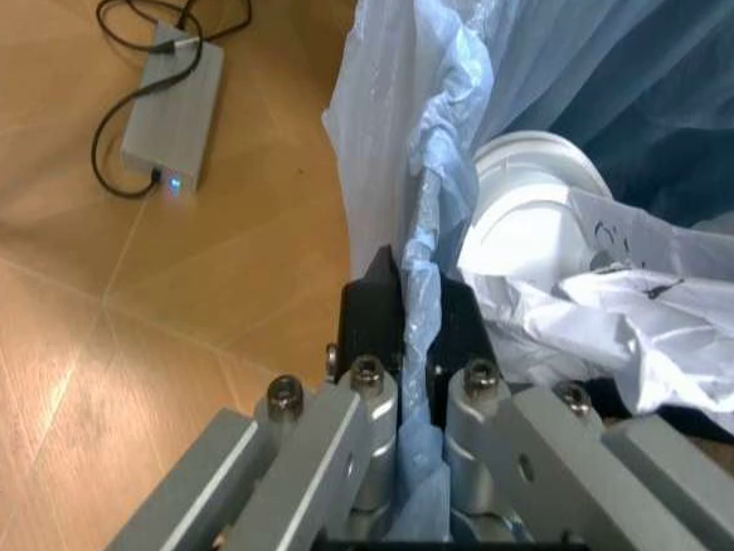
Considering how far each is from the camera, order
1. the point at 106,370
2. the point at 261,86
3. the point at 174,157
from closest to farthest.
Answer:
1. the point at 106,370
2. the point at 174,157
3. the point at 261,86

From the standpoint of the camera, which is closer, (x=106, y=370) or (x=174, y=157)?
(x=106, y=370)

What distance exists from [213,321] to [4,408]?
298 millimetres

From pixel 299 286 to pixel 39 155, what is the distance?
0.47 meters

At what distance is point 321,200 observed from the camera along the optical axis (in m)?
0.88

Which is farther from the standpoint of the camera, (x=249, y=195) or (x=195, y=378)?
(x=249, y=195)

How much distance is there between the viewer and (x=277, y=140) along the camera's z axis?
86.9 cm

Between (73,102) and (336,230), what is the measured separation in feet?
1.66

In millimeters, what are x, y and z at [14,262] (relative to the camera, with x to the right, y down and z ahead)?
(-549, -16, 628)

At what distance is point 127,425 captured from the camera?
2.094 feet

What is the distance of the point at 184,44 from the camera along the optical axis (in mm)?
779

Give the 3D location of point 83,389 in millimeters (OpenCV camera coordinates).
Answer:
(-438, 132, 625)

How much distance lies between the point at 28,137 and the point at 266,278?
42.7cm

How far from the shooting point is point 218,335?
0.73 meters

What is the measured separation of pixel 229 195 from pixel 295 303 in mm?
205

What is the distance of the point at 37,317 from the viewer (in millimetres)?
624

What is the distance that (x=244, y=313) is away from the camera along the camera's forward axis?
29.75 inches

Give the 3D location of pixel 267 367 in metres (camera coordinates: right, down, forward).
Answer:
(-0.183, 0.127, 0.748)

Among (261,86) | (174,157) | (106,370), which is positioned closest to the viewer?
(106,370)

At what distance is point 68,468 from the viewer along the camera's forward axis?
1.948ft

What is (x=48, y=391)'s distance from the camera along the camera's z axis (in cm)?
60.7

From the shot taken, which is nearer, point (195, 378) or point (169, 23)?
point (195, 378)

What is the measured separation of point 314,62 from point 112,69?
0.42 meters
